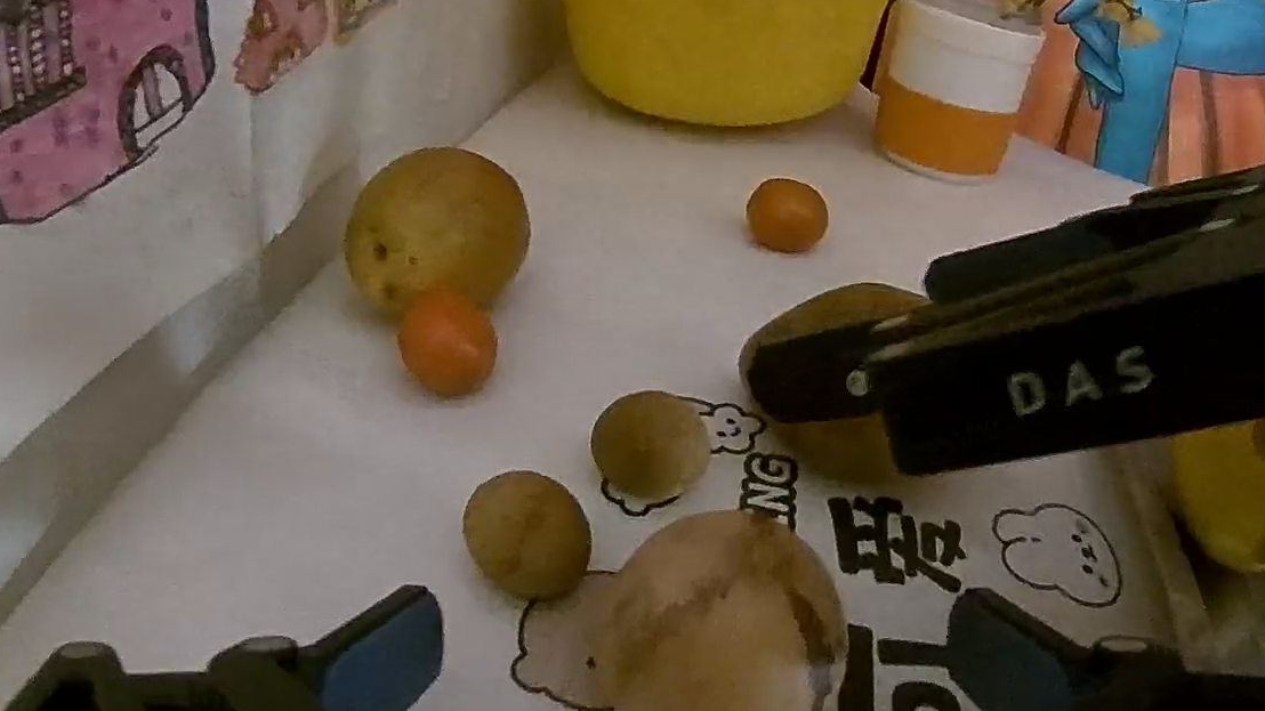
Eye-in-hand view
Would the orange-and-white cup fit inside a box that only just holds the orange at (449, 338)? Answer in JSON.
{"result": "no"}
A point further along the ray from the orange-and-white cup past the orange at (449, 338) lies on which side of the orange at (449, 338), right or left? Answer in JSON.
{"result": "left"}
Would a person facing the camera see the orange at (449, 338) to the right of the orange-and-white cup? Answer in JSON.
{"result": "yes"}
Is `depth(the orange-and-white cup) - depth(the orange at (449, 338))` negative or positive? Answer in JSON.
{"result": "positive"}
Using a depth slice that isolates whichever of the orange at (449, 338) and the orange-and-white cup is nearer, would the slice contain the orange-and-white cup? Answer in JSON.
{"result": "no"}
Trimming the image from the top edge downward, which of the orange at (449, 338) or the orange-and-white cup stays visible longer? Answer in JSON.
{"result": "the orange"}
